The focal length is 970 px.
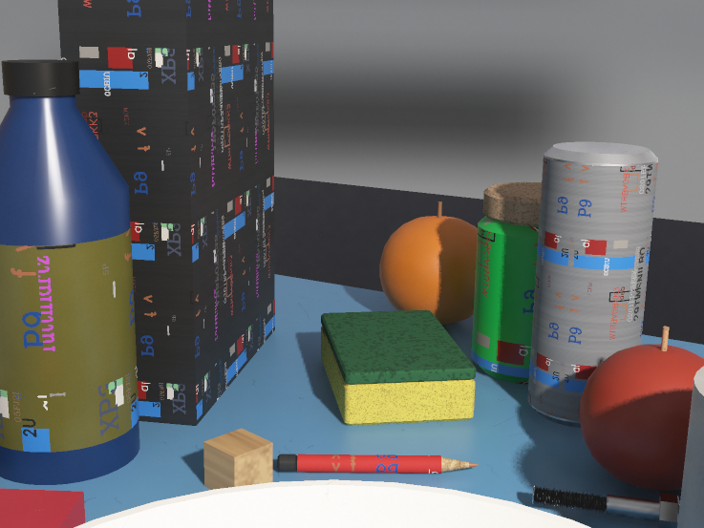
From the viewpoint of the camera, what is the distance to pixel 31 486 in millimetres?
406

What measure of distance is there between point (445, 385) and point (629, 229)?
0.114 metres

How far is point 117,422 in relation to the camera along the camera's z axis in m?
0.417

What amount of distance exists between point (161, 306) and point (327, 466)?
11.0 cm

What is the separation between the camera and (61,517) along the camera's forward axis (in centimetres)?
32.9

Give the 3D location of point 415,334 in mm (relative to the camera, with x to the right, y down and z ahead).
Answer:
(34, 38, 521)

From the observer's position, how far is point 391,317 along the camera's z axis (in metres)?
0.551

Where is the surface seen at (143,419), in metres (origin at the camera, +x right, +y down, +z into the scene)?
(-0.101, 0.076, 0.471)

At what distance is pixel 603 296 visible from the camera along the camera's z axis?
1.482 feet

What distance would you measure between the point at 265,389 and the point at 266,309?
0.265 ft

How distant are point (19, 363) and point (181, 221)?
0.096 metres

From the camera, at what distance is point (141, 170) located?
0.441 m

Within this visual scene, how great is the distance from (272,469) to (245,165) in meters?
0.184

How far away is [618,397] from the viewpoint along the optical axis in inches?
15.44

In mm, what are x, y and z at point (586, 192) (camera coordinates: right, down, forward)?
(107, -33, 442)

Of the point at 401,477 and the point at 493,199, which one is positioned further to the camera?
the point at 493,199

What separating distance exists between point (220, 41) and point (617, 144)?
19.9 centimetres

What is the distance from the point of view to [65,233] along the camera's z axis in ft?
1.260

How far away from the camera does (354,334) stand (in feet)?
1.705
